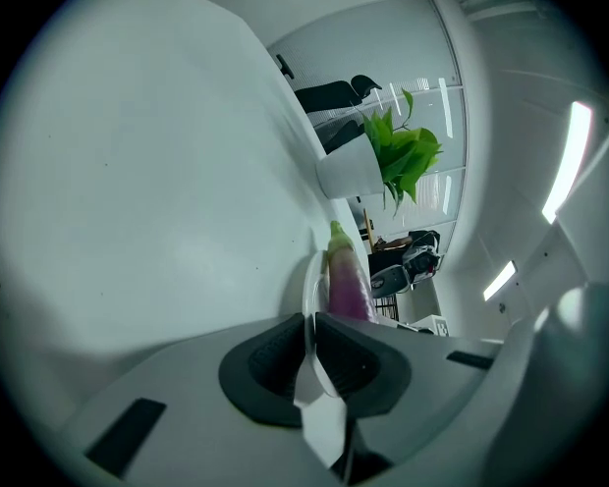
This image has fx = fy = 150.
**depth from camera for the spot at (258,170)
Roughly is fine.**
4 inches

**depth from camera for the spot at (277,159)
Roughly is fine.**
5 inches

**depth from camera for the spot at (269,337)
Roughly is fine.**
3 inches

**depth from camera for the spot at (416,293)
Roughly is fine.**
131 inches

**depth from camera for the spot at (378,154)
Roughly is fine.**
7 inches

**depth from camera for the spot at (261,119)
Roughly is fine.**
5 inches

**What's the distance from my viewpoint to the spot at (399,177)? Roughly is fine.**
8 inches

